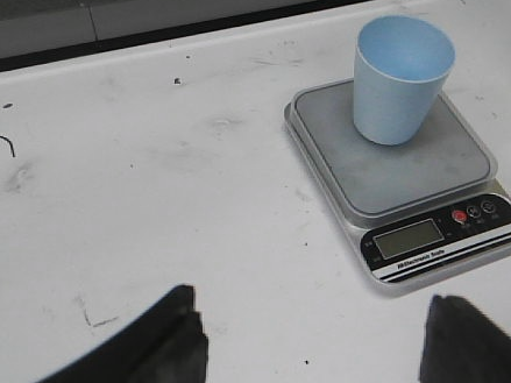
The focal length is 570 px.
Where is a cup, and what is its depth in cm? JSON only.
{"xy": [404, 56], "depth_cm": 45.9}
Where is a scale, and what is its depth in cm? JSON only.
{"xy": [423, 210], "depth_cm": 46.1}
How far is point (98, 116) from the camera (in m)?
0.51
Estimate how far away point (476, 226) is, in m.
0.46
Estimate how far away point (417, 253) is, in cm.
43.9
